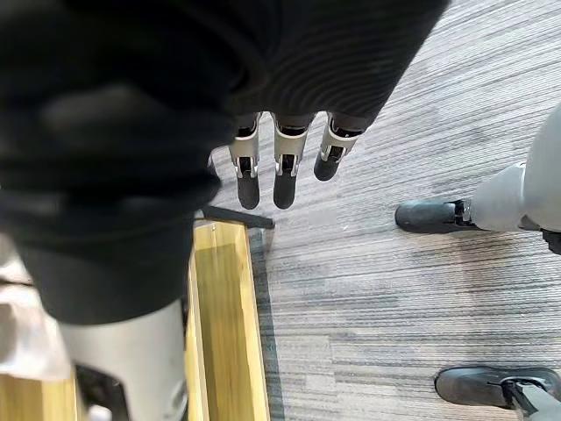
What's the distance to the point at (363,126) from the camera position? 10.8cm
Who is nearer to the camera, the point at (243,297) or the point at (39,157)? the point at (39,157)
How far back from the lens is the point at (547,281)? 43.4cm
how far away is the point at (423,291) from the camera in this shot 51.7cm
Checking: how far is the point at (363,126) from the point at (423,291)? 51.7cm
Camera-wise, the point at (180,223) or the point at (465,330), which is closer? the point at (180,223)
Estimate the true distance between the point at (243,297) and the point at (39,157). 58.4cm
